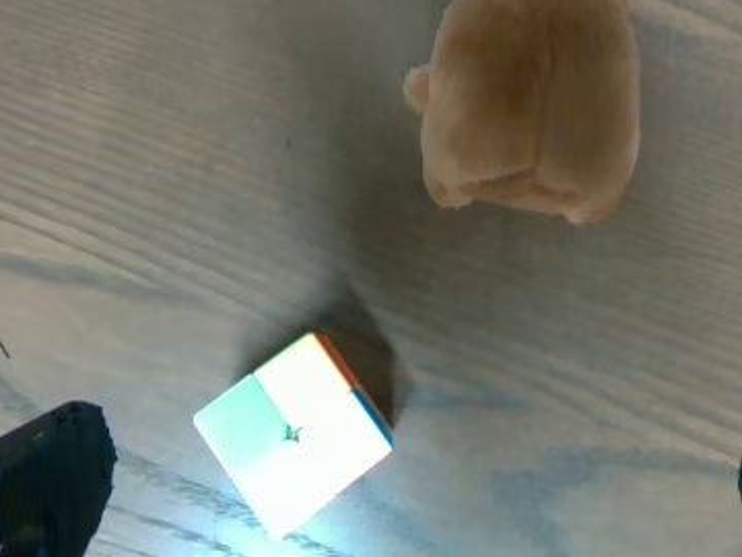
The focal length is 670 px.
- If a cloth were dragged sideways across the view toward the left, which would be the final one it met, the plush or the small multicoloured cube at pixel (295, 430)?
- The small multicoloured cube
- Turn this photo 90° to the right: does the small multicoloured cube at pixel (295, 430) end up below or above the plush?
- Above
